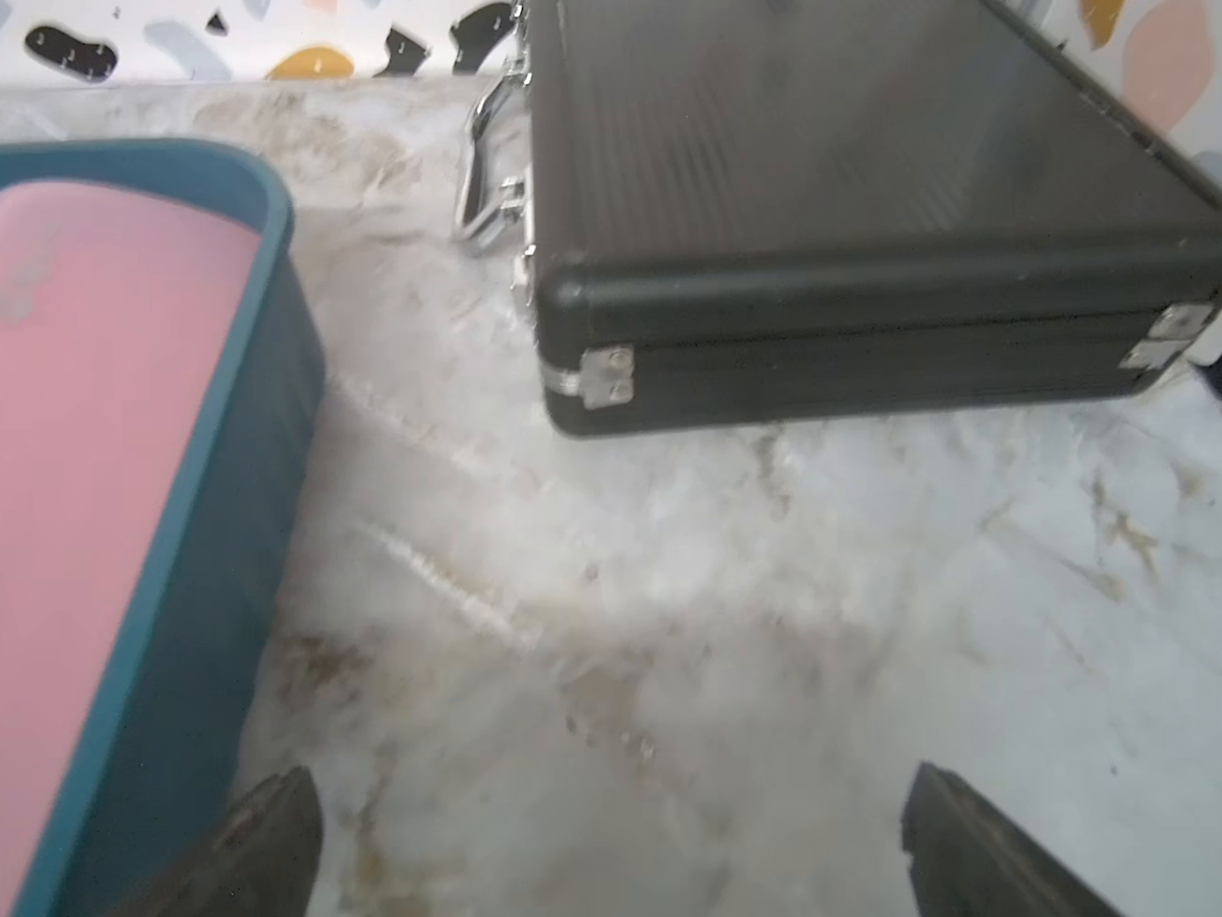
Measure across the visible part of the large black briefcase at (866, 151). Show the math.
Actual span ≈ 25.4 cm
Edge pixels: (465, 181), (1151, 130)
Apparent span = √((1151 - 465)² + (181 - 130)²) = 688 px
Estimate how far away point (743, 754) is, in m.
0.16
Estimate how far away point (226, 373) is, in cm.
13.7
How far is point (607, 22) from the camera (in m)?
0.25
